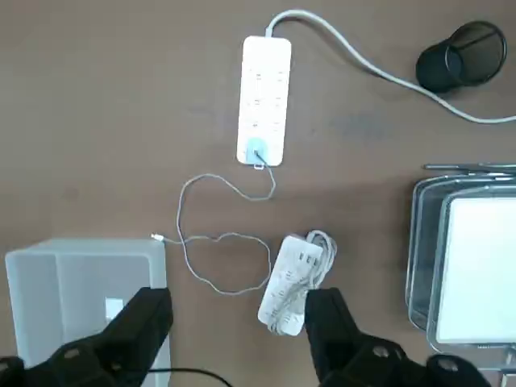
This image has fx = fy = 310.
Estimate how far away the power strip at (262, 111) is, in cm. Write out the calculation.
Actual size ~ 21.1 cm
Edge pixels: (259, 164), (267, 38)
Size in the image = sqrt((267 - 259)**2 + (164 - 38)**2) = 126 px
Distance from the camera = focal length * actual size / size in the image = 310 * 21.1 / 126 = 51.9 cm
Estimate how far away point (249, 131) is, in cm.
54.3
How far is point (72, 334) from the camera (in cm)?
64.2
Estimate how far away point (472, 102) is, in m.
0.555
